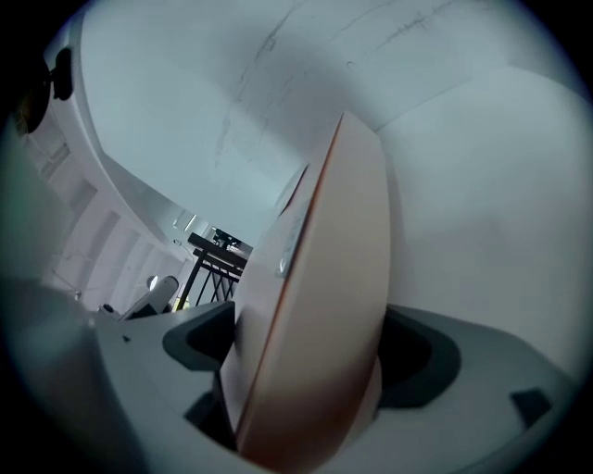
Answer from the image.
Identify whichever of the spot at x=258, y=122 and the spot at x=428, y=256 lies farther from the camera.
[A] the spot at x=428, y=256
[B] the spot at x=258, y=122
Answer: [B]
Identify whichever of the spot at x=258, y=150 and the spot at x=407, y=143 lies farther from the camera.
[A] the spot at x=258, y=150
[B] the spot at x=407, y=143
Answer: [A]
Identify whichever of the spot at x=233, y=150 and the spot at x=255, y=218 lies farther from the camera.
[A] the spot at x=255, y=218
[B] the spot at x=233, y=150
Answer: [A]
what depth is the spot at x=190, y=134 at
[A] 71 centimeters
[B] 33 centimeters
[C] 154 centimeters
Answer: [B]
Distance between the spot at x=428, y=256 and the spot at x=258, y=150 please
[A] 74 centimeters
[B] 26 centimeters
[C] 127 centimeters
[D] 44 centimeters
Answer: [D]
